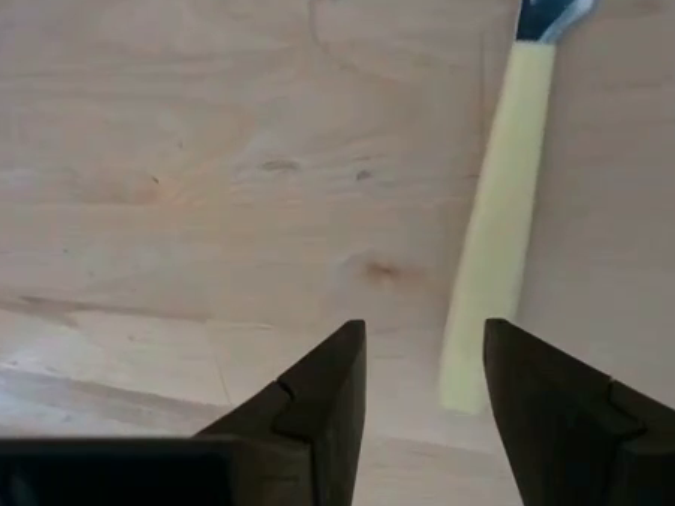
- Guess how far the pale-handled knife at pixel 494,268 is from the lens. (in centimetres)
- 14 cm
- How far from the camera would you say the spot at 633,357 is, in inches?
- 5 in
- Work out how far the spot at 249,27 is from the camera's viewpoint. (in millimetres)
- 138 mm
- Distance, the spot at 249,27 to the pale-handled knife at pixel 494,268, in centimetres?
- 10 cm
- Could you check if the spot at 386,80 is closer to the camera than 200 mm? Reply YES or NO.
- YES
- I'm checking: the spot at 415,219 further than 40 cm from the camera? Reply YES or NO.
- NO
